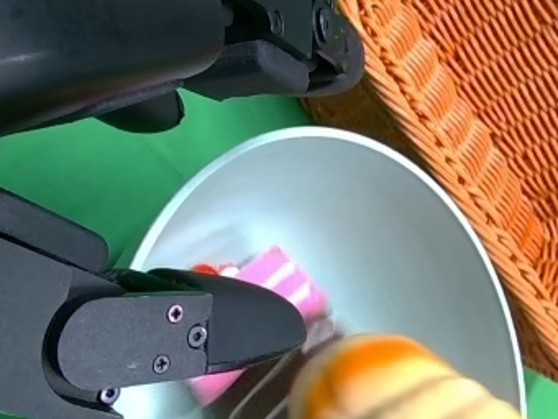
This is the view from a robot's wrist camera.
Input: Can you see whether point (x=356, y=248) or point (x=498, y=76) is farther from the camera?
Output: Point (x=498, y=76).
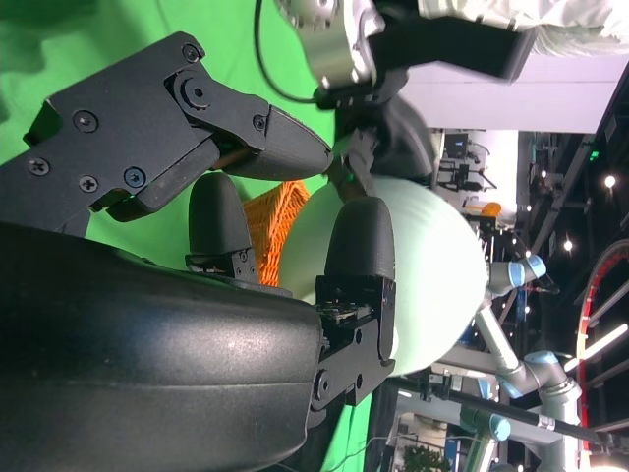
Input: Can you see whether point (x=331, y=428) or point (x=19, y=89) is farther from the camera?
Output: Point (x=331, y=428).
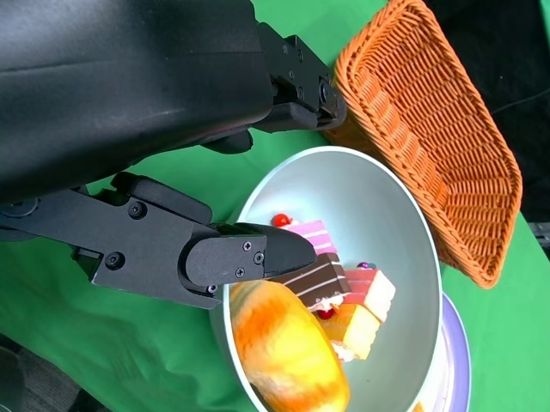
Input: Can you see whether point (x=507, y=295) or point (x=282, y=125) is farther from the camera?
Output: Point (x=507, y=295).
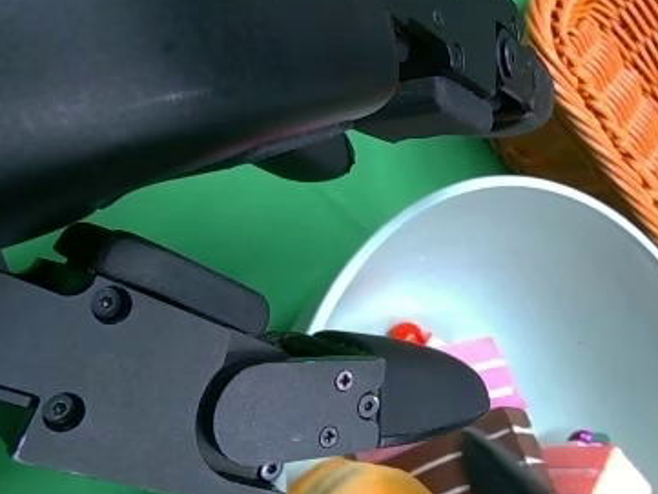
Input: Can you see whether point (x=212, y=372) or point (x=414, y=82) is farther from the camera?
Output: Point (x=414, y=82).
